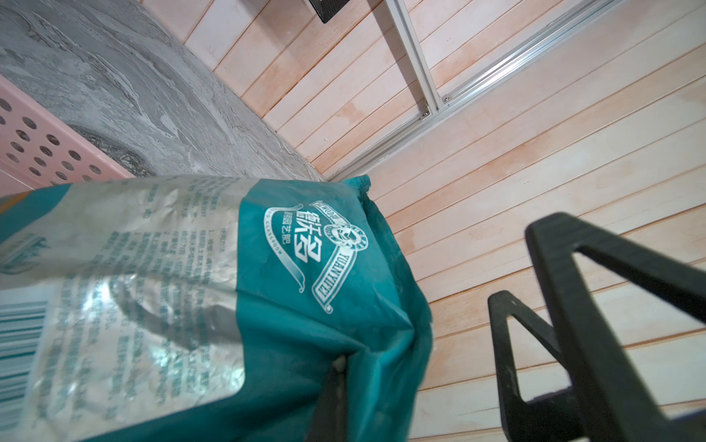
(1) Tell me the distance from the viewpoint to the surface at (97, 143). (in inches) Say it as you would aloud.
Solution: Eleven inches.
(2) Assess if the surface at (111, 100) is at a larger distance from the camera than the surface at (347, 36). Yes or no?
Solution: No.
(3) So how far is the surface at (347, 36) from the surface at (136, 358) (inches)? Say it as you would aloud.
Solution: Twenty-four inches.
